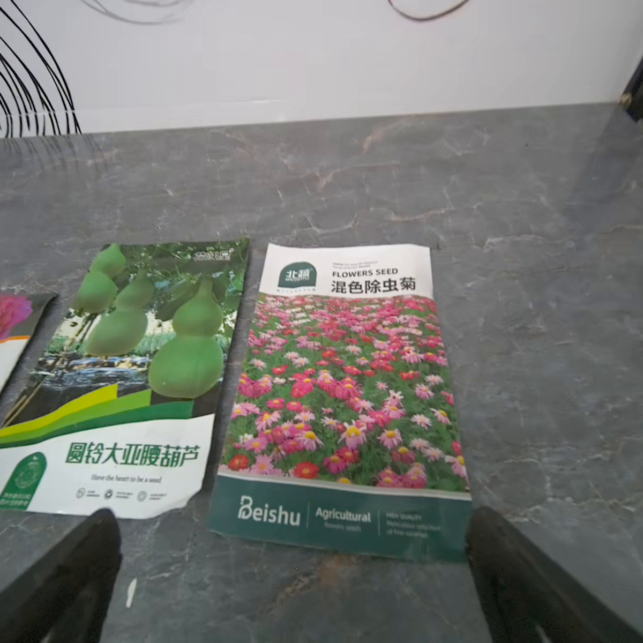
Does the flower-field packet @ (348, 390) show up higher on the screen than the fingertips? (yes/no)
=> Yes.
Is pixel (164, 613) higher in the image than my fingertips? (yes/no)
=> No.
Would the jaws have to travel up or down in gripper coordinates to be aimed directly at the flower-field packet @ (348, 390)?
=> Down.
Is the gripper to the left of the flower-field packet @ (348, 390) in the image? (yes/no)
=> Yes.
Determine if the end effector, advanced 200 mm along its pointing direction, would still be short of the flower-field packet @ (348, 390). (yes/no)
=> No.
